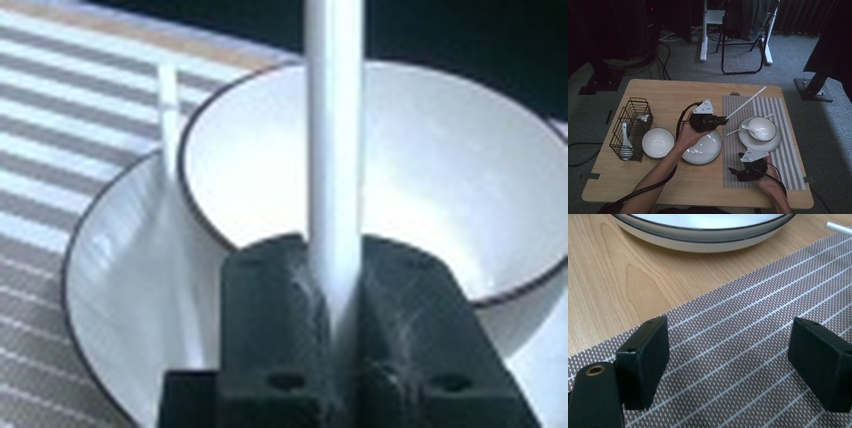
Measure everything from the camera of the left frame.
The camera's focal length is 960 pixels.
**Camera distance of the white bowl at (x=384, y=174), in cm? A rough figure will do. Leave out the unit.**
31

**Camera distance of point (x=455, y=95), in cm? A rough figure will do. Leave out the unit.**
31

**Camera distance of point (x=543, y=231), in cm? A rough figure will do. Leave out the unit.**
28

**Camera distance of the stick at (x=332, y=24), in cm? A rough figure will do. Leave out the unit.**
10

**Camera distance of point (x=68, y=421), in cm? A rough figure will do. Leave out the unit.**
28

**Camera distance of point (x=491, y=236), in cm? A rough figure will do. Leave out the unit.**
30

